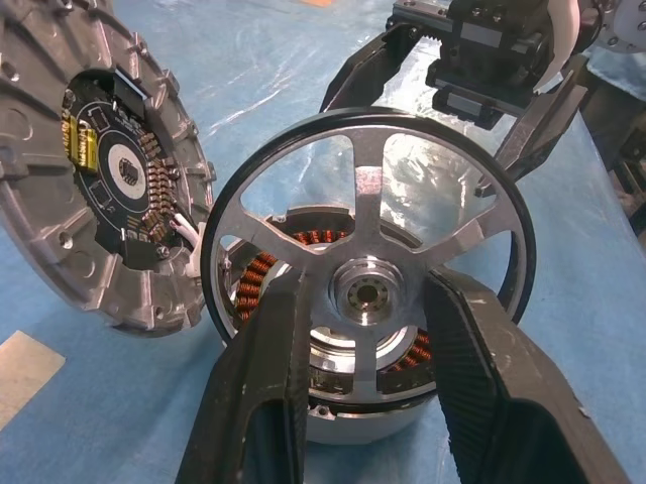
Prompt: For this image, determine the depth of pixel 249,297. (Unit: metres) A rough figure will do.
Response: 0.12 metres.

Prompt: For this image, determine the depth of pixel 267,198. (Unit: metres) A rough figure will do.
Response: 0.23 metres.

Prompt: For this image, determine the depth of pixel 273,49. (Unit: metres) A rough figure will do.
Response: 0.39 metres.

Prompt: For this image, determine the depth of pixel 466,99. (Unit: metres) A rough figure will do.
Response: 0.19 metres.

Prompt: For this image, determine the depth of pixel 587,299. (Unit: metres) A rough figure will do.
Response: 0.21 metres.

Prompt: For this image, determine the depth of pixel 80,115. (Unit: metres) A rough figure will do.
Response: 0.09 metres.

